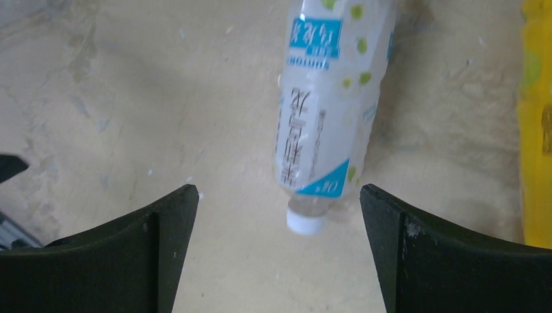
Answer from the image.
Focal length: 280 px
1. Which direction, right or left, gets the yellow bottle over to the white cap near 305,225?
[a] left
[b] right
a
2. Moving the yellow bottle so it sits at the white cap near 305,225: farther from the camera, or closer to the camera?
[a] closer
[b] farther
b
